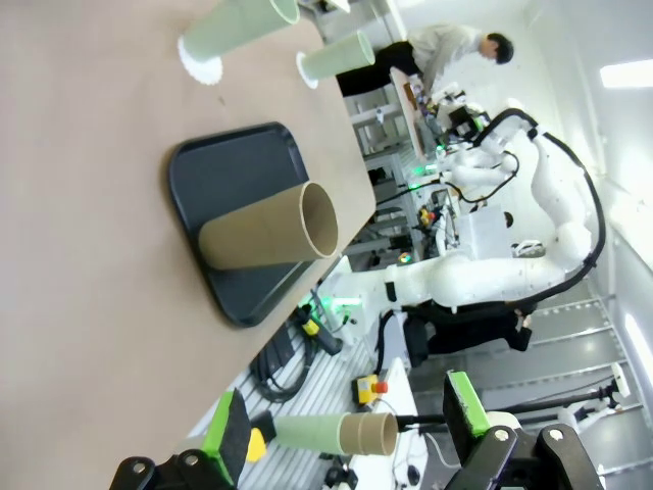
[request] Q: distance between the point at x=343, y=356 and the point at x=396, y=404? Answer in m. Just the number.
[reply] 0.310
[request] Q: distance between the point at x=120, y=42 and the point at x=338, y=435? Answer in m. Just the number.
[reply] 0.725
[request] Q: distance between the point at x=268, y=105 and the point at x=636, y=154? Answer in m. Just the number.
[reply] 3.374
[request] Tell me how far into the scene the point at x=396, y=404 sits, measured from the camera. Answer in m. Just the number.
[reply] 1.164
